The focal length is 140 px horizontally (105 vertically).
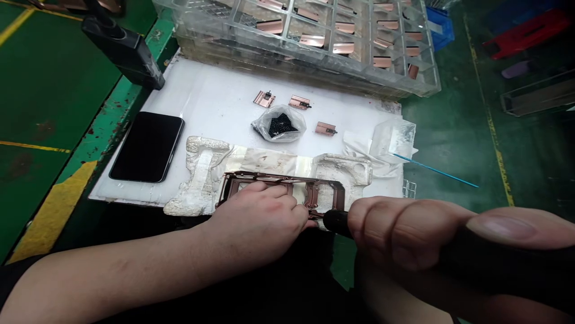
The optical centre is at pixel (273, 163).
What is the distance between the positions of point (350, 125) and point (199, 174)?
363 mm

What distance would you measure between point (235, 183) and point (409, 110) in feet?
7.367

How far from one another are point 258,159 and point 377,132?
0.310m

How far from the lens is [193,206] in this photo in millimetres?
219

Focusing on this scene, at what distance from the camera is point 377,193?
12.36 inches

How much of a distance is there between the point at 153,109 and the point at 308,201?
36.9cm

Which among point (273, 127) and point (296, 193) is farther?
point (273, 127)

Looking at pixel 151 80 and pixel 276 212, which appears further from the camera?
pixel 151 80

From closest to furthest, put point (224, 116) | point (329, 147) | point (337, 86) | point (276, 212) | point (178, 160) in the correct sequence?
point (276, 212) → point (178, 160) → point (224, 116) → point (329, 147) → point (337, 86)

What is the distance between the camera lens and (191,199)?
234 mm

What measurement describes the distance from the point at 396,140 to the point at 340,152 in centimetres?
15.5

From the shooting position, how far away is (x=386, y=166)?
0.325 m

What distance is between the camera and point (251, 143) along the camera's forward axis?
11.43 inches

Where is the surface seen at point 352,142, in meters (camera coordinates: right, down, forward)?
(0.185, -0.064, 0.332)

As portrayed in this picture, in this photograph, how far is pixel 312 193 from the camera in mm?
247

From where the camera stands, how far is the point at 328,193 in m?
0.256

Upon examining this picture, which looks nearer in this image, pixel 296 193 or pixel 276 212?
pixel 276 212

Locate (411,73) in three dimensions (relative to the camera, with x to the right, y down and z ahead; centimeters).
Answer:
(30.6, -26.4, 31.3)

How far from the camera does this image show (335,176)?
0.263m

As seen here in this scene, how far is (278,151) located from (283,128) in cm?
7.0

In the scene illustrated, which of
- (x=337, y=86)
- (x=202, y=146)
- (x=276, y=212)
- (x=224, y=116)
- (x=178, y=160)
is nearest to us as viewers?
(x=276, y=212)

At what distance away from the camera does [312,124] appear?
0.325m

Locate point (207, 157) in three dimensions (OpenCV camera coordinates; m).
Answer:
(-0.117, -0.015, 0.251)
